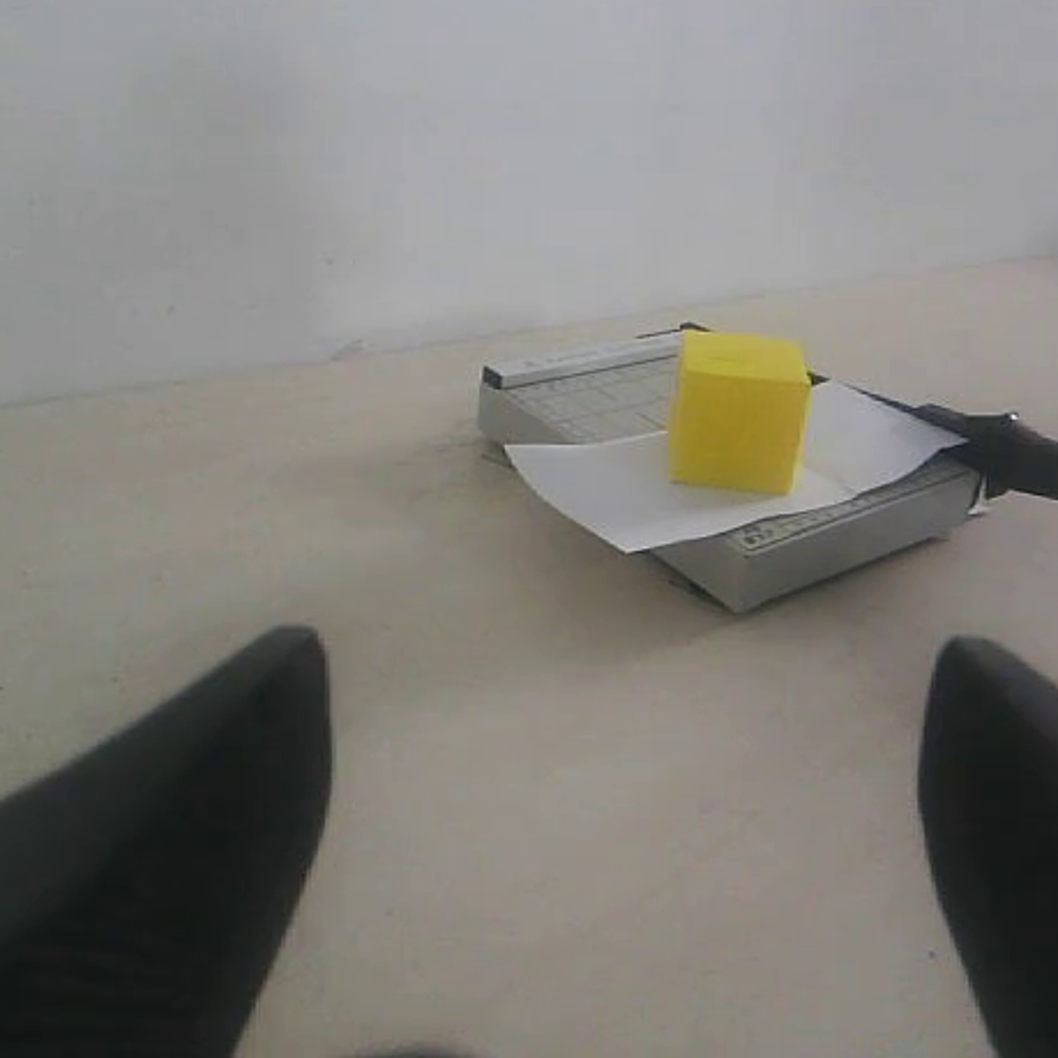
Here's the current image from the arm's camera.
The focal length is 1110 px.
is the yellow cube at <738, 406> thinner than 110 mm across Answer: yep
